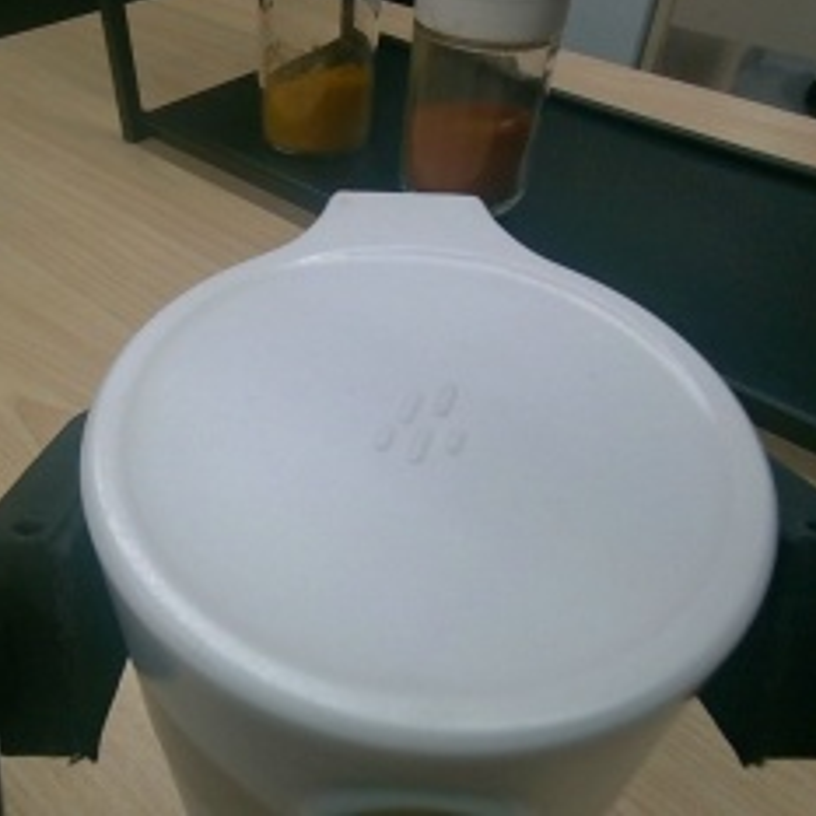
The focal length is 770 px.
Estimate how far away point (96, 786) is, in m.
0.19
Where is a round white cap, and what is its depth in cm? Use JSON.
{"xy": [429, 488], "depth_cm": 7.0}
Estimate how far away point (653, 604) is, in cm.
6.2
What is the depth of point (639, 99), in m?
0.51
